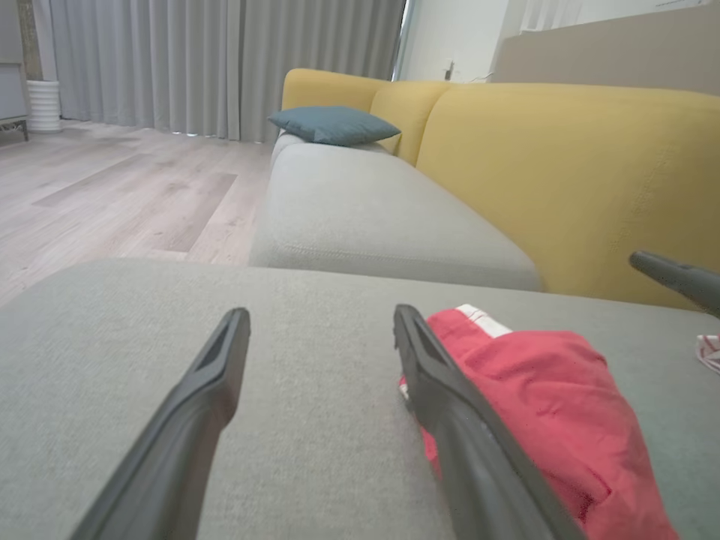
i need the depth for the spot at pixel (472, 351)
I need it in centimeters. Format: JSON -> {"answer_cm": 26}
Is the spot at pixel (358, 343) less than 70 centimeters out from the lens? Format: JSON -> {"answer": true}
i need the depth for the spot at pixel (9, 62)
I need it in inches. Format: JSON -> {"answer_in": 77}
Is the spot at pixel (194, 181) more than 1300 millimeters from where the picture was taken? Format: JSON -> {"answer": true}
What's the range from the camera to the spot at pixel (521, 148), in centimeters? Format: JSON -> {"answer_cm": 94}
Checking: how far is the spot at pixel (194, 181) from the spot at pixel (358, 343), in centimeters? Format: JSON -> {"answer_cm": 201}
